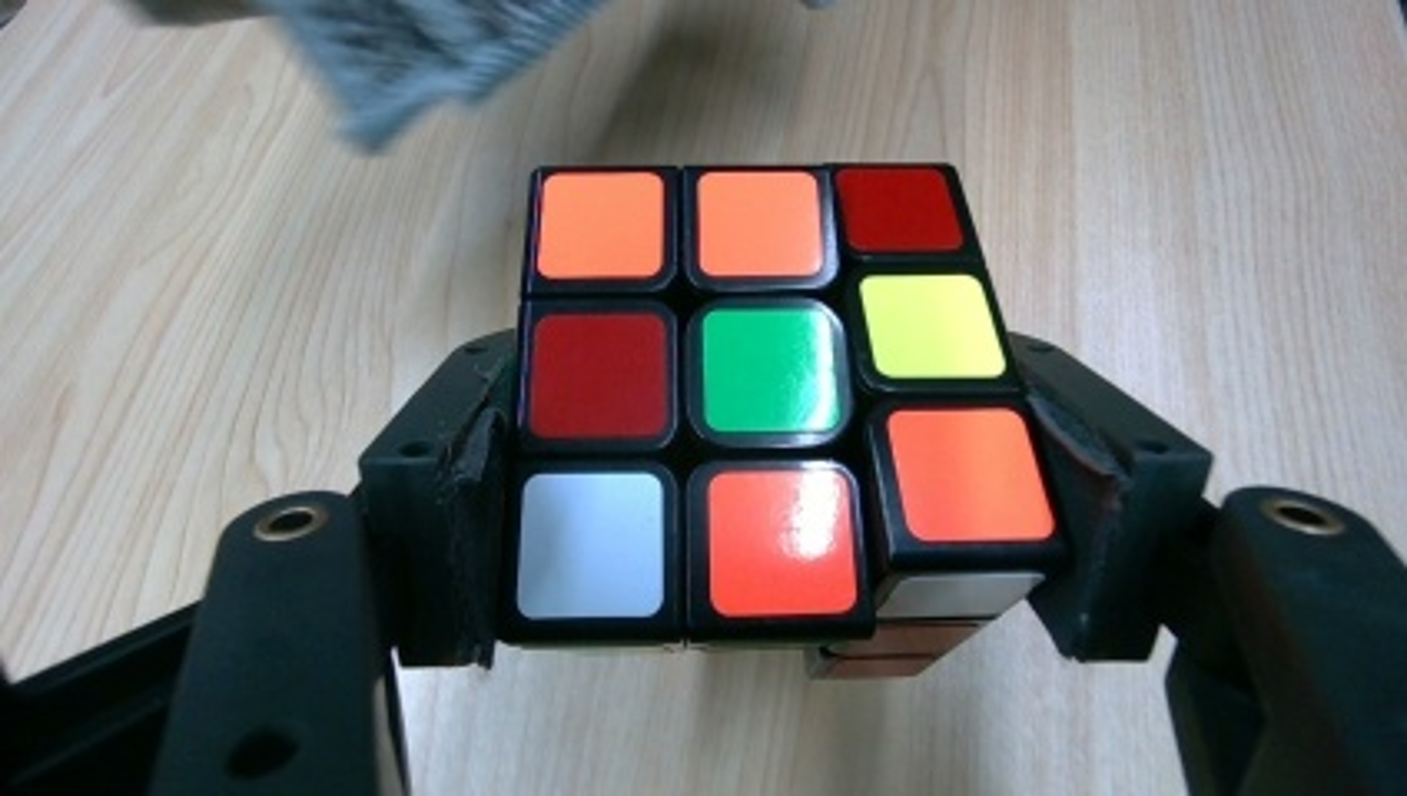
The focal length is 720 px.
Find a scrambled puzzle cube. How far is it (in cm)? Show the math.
Pixel: (754, 389)
Opposite edges: (516, 419), (1030, 419)
Apparent size = 1030 - 516 = 514 px
True size ≈ 6.0 cm
Depth = focal length · true size / apparent size = 720 · 6.0 / 514 = 8.4 cm
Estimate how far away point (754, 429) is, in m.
0.084
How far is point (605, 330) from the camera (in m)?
0.090
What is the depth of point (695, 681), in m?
0.146
